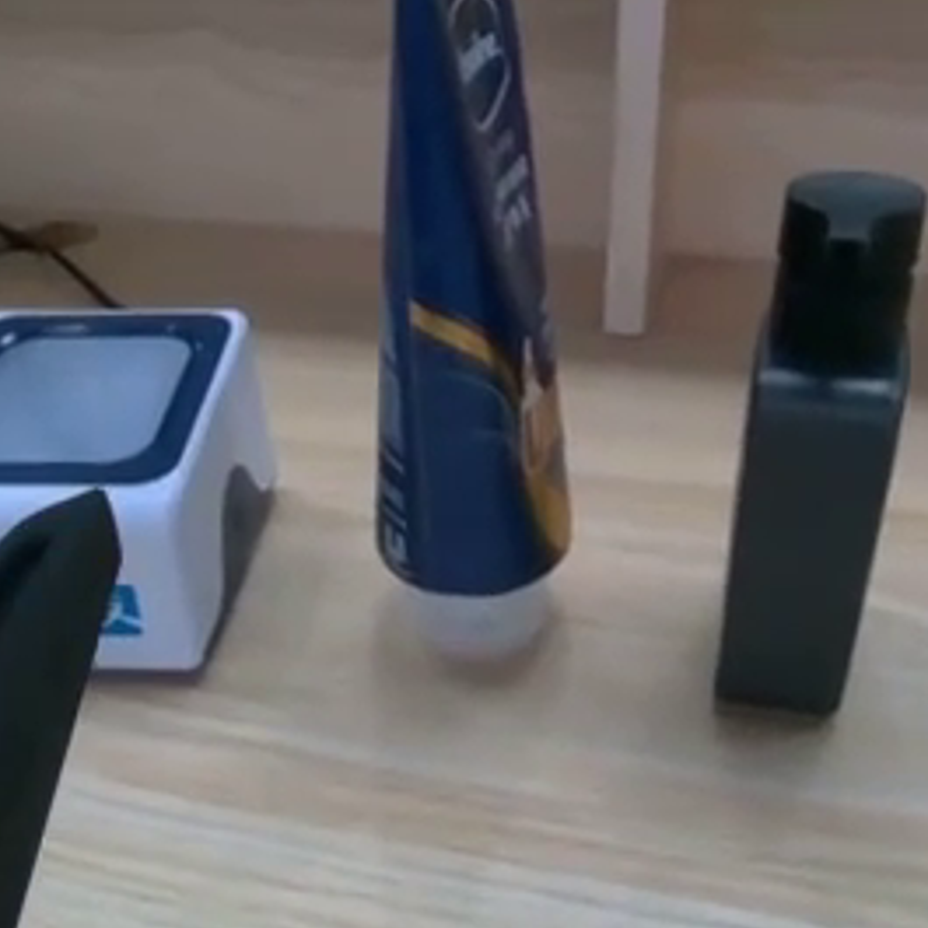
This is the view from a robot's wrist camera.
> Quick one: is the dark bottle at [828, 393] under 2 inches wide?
Yes.
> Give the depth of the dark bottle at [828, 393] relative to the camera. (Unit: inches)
Approximately 10.0 inches.
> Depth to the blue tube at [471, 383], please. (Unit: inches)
Approximately 11.0 inches.
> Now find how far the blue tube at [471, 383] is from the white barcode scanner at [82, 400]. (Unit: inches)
Approximately 5.5 inches.
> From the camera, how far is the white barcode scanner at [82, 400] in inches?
Approximately 13.8 inches.
